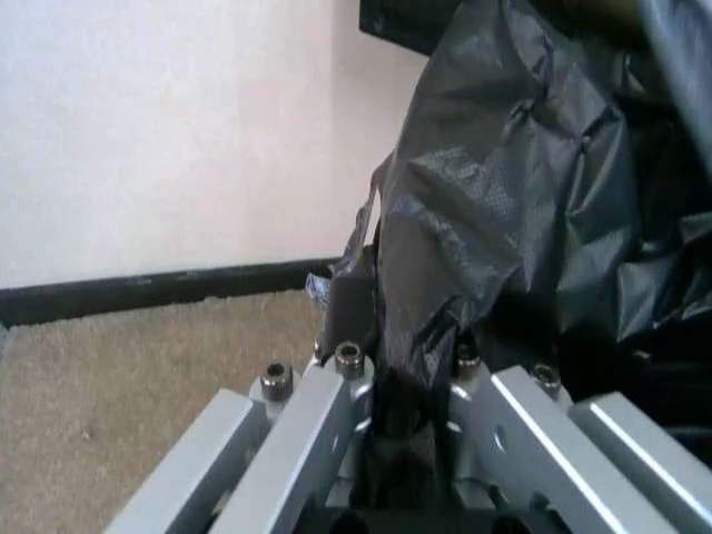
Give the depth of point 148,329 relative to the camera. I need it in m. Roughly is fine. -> 0.53 meters
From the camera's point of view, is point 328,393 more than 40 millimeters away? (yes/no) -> yes
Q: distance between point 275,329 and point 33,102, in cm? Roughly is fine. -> 35 centimeters
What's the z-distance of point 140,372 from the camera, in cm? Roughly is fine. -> 50 centimeters
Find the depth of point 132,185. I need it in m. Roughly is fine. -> 0.42 meters
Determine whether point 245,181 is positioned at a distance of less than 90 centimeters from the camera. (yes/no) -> yes
